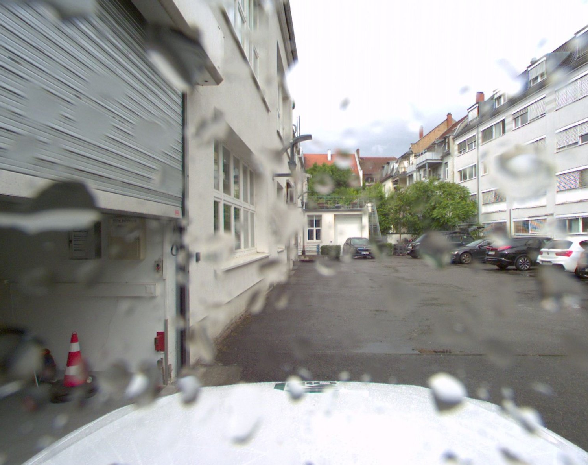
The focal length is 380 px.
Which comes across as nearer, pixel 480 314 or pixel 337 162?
pixel 480 314

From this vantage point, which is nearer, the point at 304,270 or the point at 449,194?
the point at 304,270

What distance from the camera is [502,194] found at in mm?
34605

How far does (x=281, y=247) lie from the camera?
1335 cm

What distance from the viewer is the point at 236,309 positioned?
6.44 m

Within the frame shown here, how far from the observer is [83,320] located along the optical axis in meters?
4.05

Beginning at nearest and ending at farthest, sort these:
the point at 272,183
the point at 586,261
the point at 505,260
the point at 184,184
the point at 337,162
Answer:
the point at 184,184 → the point at 272,183 → the point at 586,261 → the point at 505,260 → the point at 337,162

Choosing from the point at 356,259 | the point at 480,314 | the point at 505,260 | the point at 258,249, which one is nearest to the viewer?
the point at 480,314

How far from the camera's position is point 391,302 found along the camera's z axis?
8.27 metres

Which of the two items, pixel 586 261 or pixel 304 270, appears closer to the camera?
pixel 586 261

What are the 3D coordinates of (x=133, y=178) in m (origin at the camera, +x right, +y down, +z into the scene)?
(-1.24, -0.41, 2.97)

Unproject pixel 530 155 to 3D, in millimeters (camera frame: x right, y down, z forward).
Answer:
(19168, -6130, 30627)

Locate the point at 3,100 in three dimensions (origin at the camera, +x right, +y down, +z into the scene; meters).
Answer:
(-1.32, -0.59, 1.76)

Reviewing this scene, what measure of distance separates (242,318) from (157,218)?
351cm

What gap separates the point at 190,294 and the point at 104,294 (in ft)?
2.80

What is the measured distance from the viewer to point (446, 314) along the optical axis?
688 centimetres

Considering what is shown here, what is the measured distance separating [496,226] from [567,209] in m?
9.27

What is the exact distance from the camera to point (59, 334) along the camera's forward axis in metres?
4.06

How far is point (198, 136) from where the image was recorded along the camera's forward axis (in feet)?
14.7

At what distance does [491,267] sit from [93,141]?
19.3 metres

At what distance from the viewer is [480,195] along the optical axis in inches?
1510

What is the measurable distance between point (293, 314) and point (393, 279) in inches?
280

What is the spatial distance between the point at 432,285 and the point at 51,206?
1120 cm
